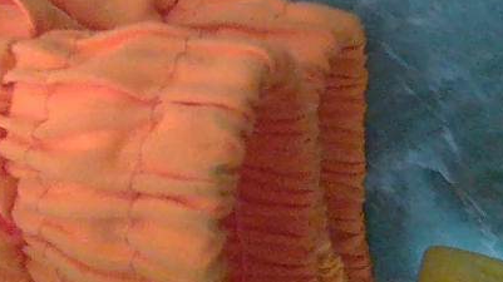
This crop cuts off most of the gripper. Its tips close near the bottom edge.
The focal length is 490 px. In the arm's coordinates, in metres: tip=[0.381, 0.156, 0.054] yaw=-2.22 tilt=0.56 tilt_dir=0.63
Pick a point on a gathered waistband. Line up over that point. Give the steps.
Gathered waistband: at (182, 203)
Spot straight below the gripper: (215, 270)
Gap right in the picture ~ 0.006 m (as if seen from straight overhead; perspective puts the point's pixel left of the landing spot)
Gap up in the picture ~ 0.026 m
Picture right, in the arm's axes = (cos(yaw), sin(yaw)) = (cos(-2.22), sin(-2.22)) = (-0.605, -0.797)
Picture up, in the arm's axes = (-sin(yaw), cos(yaw)) = (0.797, -0.605)
Move = gap right * picture right + gap up * picture up = 0.006 * (-0.605, -0.797) + 0.026 * (0.797, -0.605) = (0.017, -0.021) m
Goal = tip + move = (0.381, 0.156) + (0.017, -0.021) = (0.398, 0.135) m
Distance to move = sqrt(0.017**2 + (-0.021)**2) = 0.027 m
Lined up to begin with (within 0.02 m)? 0.027 >= 0.02, so no
